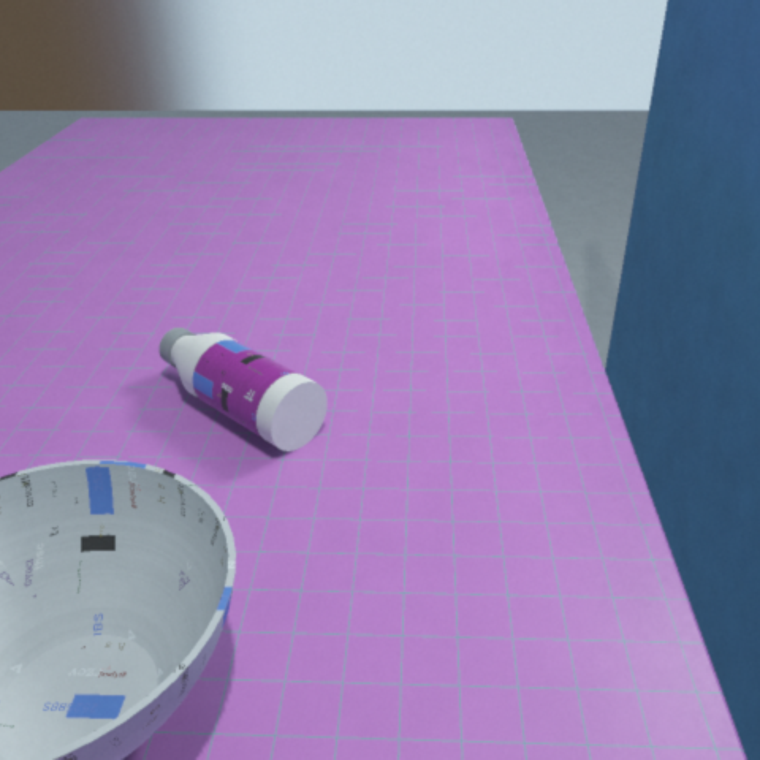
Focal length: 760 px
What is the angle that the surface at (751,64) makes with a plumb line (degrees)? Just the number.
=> 0
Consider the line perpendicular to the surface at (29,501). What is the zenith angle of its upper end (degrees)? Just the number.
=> 70
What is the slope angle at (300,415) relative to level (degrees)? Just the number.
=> 90
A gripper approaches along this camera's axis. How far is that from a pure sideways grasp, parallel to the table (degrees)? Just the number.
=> 33
